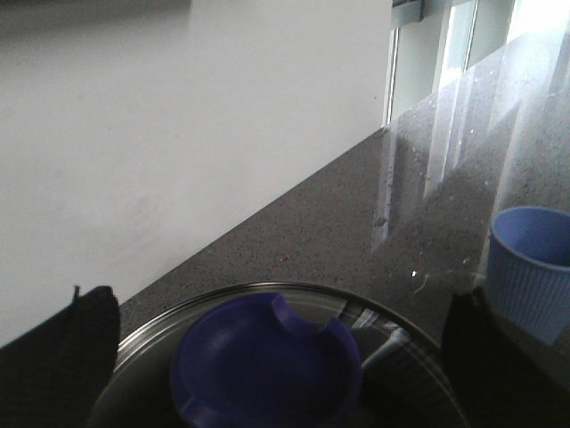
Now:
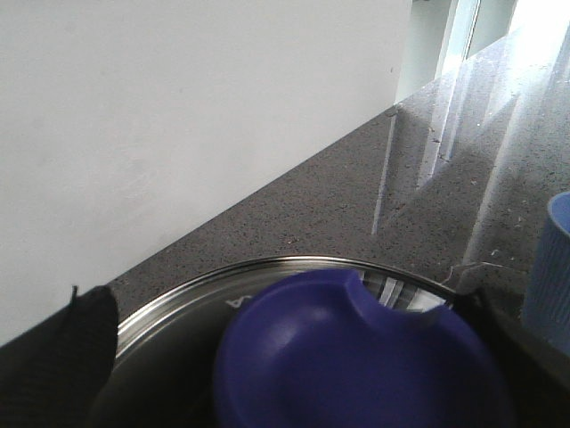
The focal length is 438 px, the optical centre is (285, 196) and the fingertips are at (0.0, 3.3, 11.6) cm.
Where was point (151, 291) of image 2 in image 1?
[160, 308]
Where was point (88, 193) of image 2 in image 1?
[102, 227]
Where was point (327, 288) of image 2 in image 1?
[259, 305]
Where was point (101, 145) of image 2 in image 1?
[110, 187]
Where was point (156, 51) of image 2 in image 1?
[153, 105]
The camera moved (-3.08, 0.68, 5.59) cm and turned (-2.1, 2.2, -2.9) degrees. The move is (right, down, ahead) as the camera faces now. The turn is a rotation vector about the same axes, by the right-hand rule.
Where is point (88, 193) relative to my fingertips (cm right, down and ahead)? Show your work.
Match in image 1: (102, 227)
Lens distortion: small
With the camera's turn undone = (102, 227) rotated by (2.1, -2.2, 2.9) degrees = (81, 201)
Shift in y = 201 − 193 = 8 px, too small to triangulate
Depth ≈ 31.5 cm
Right of the camera ≈ -14.0 cm
Down from the camera ≈ -0.2 cm
Offset = (right, down, depth) − fingertips = (-14.0, -0.2, 31.5) − (0.0, 3.3, 11.6) = (-14.0, -3.5, 19.9) cm
Between the fingers? no
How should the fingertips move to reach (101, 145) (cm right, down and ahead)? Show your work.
Match in image 1: (110, 187)
Lens distortion: small
With the camera's turn undone = (110, 187) rotated by (2.1, -2.2, 2.9) degrees = (91, 161)
Shift in y = 161 − 145 = 16 px
Pixels from centre = 161 − 196 = -35 px
Depth = (focal length × move down − pixels from centre × move ahead) / shift = (438 × 0.68 − (-35) × 5.59) / 16 = (297.84 − (-195.65)) / 16 = 493.49 / 16 = 30.8 cm
Right of the camera = (x − centre x) × depth / focal length = (101 − 285) × 30.8 / 438 = -12.9 cm
Down from the camera = (y − centre y) × depth / focal length = (145 − 196) × 30.8 / 438 = -3.6 cm
Offset = (right, down, depth) − fingertips = (-12.9, -3.6, 30.8) − (0.0, 3.3, 11.6) = (-12.9, -6.9, 19.2) cm
Between the fingers? no
